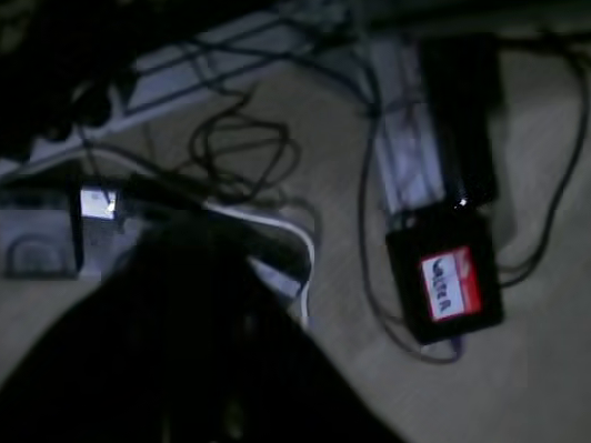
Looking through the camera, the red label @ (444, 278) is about sixty-seven centimetres away.
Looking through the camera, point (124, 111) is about sixty centimetres away.
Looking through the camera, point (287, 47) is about sixty-one centimetres away.
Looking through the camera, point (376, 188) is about seventy-four centimetres away.
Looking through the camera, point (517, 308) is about seventy-nine centimetres away.
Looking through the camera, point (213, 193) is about seventy-one centimetres away.
